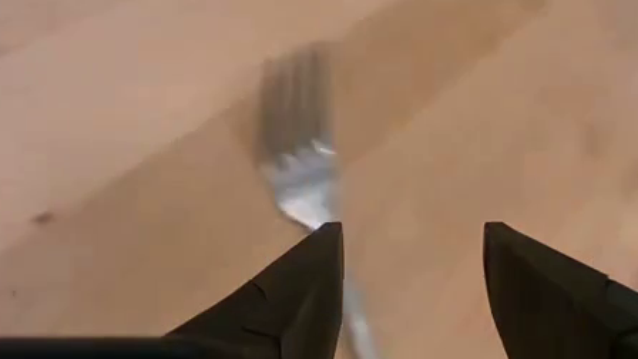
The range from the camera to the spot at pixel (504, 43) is 23.0 cm.
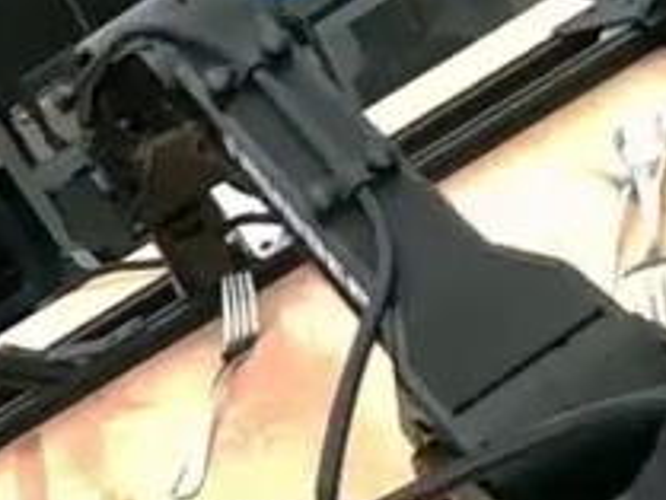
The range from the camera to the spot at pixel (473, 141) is 78.6 cm.
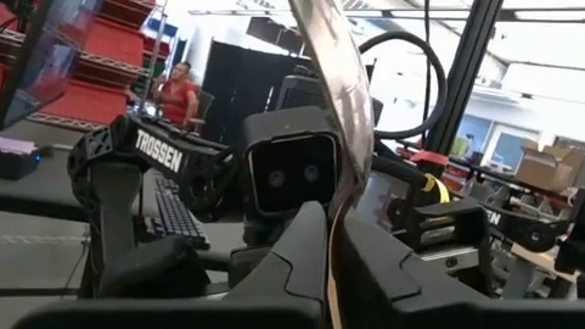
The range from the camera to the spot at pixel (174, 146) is 35.8 cm.
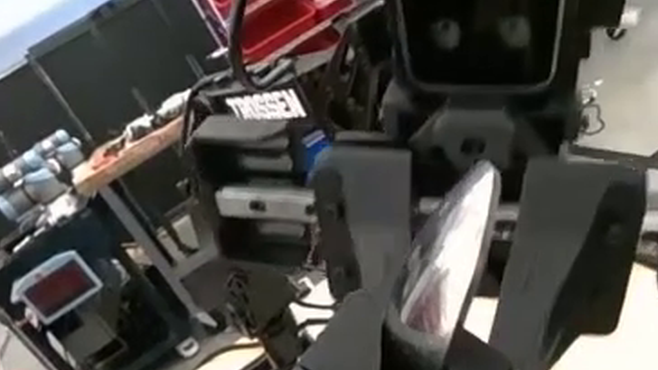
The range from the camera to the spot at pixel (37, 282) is 245.7 cm.
